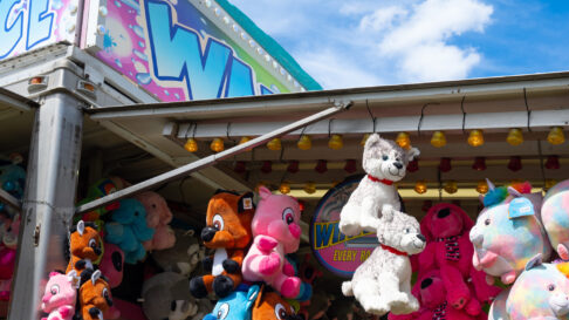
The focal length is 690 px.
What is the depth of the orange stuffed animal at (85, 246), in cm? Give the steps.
Edge pixels: (80, 220), (80, 271)
True size ≈ 37.0 cm
Size in the image = 271 - 220 = 51 px
Distance from the camera = focal length * true size / size in the image = 690 * 37.0 / 51 = 500.6 cm
